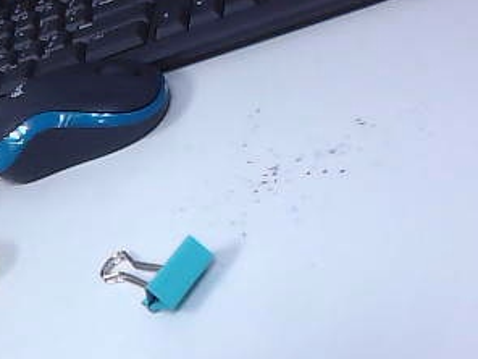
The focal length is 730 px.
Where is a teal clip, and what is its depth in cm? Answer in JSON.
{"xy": [167, 290], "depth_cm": 24.3}
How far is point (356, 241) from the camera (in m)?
0.236
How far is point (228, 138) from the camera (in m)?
0.315
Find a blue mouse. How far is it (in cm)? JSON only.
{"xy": [76, 114], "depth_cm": 34.0}
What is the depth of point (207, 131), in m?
0.326
